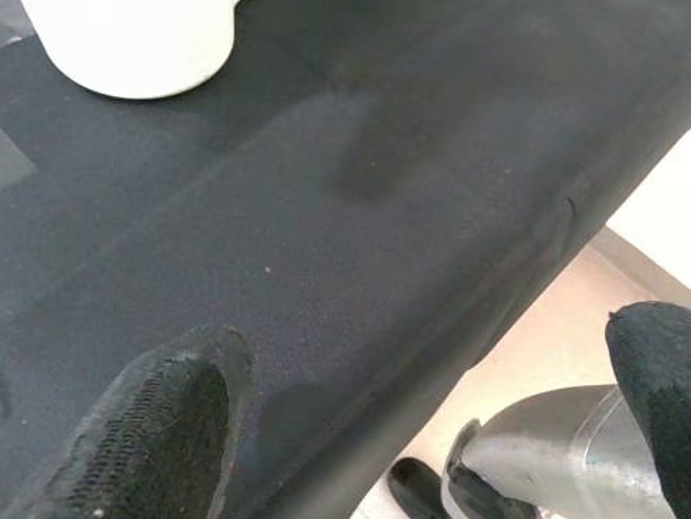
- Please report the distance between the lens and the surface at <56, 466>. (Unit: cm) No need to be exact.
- 7 centimeters, roughly.
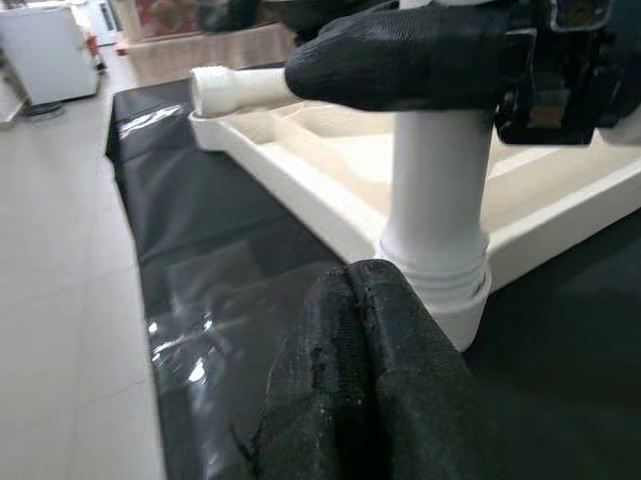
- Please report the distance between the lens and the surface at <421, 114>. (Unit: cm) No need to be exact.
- 12 centimeters, roughly.
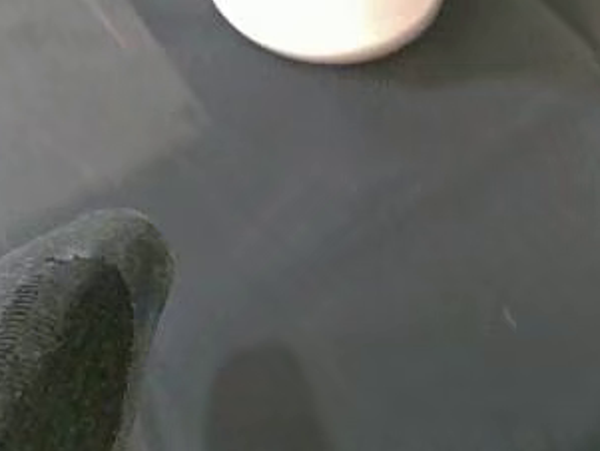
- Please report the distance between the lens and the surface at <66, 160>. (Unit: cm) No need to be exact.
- 16 centimeters, roughly.
